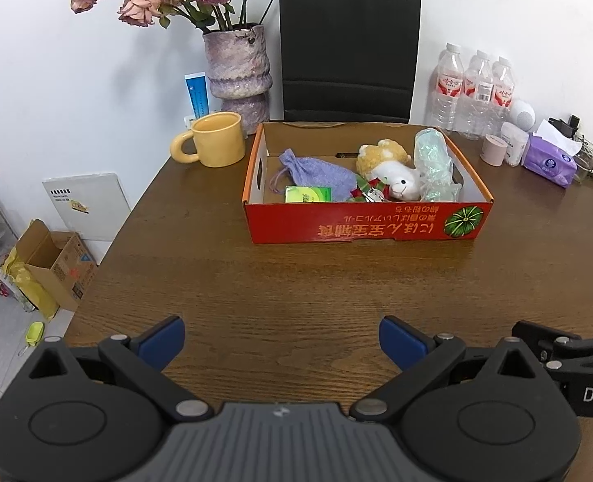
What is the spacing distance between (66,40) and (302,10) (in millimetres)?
682

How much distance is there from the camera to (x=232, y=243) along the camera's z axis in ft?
1.340

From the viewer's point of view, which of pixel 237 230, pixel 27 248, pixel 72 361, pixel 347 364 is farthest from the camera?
pixel 27 248

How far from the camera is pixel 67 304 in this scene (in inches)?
43.50

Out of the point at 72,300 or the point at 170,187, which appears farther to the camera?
the point at 72,300

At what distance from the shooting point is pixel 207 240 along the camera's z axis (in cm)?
41.4

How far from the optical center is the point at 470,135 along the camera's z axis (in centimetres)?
64.3

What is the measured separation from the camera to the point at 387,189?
42.0 cm

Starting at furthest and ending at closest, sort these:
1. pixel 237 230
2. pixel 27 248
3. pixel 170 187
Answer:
pixel 27 248
pixel 170 187
pixel 237 230

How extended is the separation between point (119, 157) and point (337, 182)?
0.732 meters

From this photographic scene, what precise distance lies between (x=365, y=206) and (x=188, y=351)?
0.257m

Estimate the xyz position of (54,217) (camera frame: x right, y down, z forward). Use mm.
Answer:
(-1068, -108, 1044)

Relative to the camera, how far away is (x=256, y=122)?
62.6 centimetres

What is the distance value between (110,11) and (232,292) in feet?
2.513

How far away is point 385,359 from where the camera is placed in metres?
0.285

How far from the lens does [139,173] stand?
86.6 centimetres

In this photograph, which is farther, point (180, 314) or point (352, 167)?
point (352, 167)

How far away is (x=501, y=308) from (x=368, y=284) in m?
0.181

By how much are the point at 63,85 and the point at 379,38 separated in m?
0.881

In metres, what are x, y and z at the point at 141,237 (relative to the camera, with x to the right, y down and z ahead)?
(-0.236, -0.006, 0.424)

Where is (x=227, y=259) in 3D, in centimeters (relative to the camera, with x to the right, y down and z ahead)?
(-8.9, 2.4, 38.7)

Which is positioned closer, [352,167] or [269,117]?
[352,167]

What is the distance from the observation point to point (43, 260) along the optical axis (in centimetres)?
105.0
